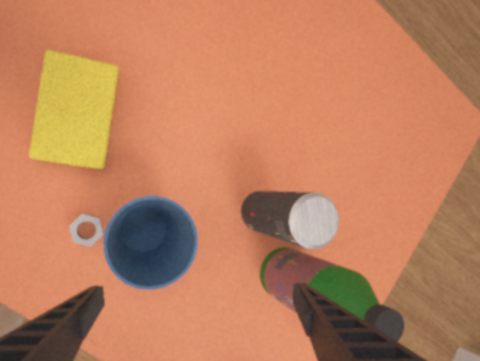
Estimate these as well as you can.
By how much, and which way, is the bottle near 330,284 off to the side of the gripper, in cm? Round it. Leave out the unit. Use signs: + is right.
12
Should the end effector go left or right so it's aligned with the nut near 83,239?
left
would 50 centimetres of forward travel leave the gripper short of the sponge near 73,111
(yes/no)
no
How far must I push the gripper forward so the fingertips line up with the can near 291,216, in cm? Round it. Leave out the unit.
15
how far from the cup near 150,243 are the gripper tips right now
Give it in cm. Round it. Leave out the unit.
25
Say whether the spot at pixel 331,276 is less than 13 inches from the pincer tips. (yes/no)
yes
